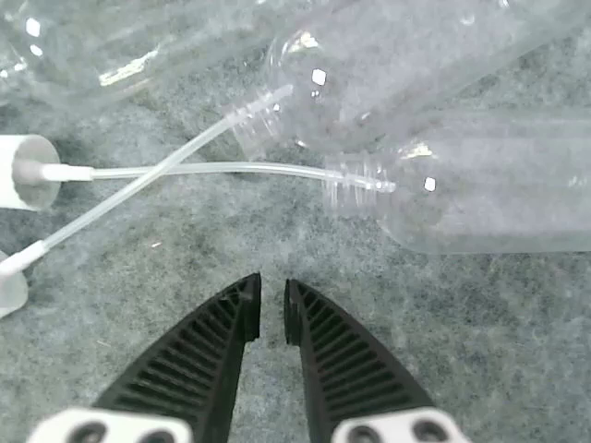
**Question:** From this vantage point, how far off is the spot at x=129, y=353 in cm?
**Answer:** 13.6cm

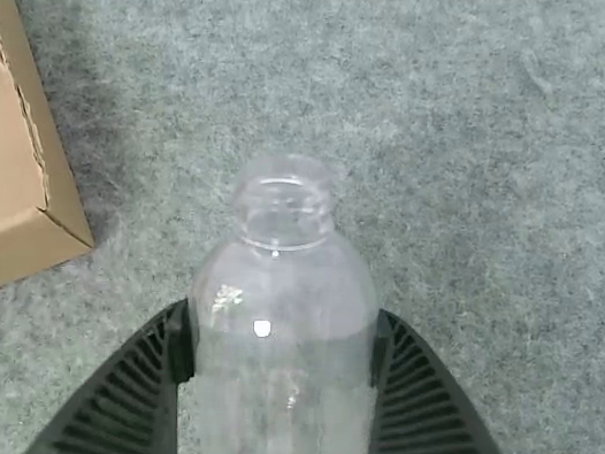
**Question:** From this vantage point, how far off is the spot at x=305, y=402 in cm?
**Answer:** 14.3cm

